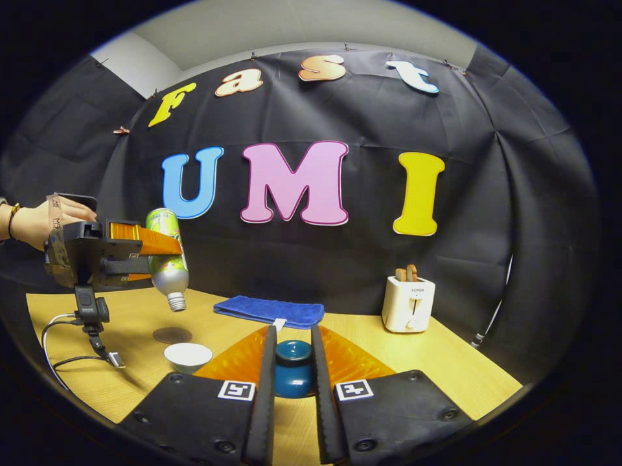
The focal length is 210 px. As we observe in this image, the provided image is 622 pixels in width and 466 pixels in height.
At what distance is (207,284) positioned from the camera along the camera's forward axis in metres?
0.795

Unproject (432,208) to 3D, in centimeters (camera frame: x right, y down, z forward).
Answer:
(37.9, -8.9, 56.5)

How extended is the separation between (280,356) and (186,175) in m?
0.935

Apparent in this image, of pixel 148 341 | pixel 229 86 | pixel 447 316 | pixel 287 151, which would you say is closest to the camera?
pixel 148 341

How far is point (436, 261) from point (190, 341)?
74.6cm

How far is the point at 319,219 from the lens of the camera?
67.5 cm

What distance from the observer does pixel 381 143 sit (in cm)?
60.0

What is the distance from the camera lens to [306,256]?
27.78 inches

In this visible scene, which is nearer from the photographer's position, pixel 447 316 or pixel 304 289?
pixel 447 316

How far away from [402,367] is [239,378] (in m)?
0.394

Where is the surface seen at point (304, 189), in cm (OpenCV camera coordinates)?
(-1.9, -16.2, 67.8)

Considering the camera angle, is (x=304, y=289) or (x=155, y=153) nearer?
(x=304, y=289)

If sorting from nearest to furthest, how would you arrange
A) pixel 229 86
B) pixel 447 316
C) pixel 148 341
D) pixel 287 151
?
1. pixel 148 341
2. pixel 447 316
3. pixel 287 151
4. pixel 229 86

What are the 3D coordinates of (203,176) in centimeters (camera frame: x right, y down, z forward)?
(-44.2, -27.4, 75.8)

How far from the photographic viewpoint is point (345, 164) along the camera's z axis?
0.639m

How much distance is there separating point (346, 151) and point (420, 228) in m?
0.364

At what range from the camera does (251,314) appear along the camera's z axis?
0.594 metres

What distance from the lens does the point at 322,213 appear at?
2.199 ft

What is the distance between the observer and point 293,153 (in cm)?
68.3

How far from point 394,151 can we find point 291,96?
1.650 feet

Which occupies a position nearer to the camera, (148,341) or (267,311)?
(148,341)

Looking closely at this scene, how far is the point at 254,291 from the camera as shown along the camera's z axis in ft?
2.490

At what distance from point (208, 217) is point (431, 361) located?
89.6cm
